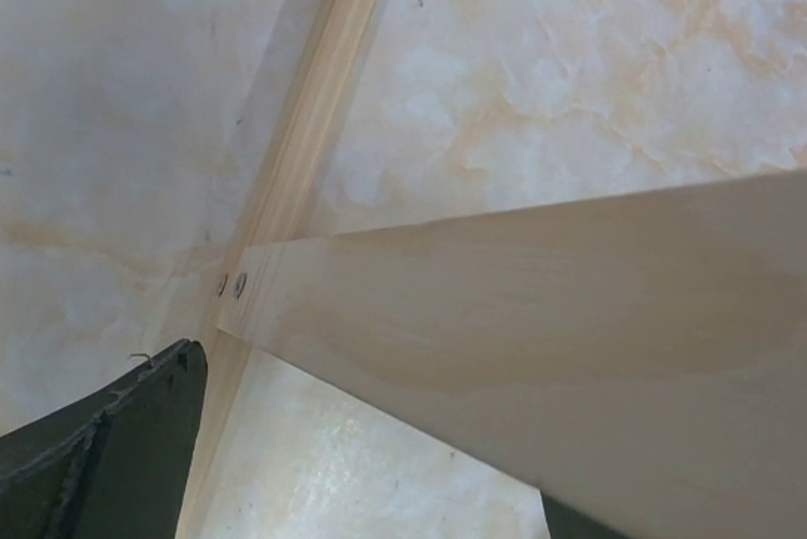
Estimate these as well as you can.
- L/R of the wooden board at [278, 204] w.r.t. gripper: left
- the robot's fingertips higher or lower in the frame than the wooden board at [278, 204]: lower
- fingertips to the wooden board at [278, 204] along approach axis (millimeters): 67
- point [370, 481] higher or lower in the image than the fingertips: lower
